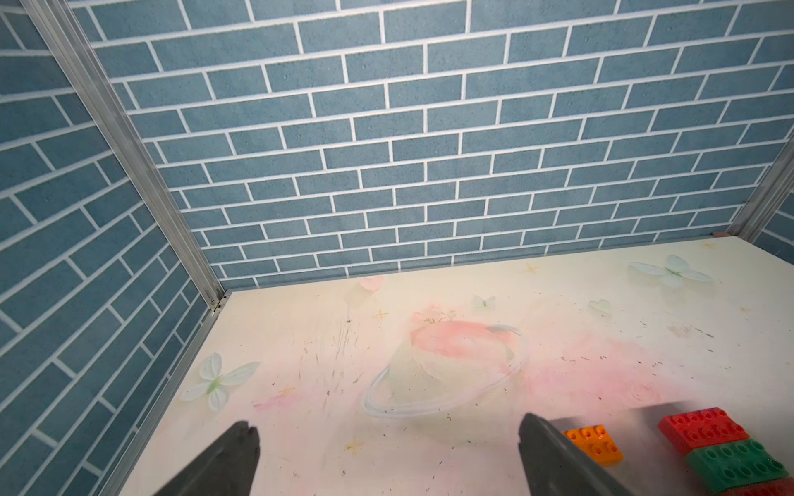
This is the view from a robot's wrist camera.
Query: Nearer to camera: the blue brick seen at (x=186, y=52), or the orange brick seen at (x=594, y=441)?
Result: orange brick
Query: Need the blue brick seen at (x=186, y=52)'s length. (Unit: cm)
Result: 20.0
